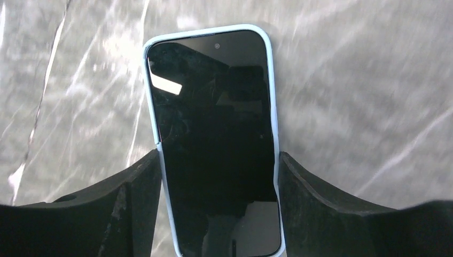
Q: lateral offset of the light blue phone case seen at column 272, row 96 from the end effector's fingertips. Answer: Right by 3.1 centimetres.
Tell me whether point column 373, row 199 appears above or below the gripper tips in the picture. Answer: Below.
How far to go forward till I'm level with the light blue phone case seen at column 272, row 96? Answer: 2.2 centimetres.
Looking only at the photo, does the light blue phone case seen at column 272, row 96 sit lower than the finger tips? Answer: No.
